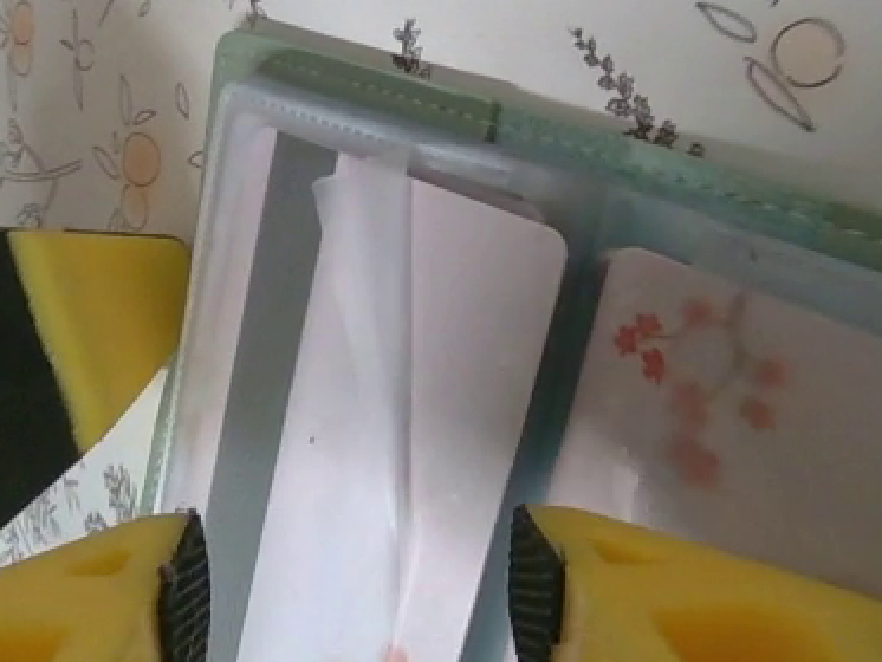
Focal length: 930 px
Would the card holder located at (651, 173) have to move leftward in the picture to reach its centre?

yes

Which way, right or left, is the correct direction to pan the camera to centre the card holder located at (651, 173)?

right

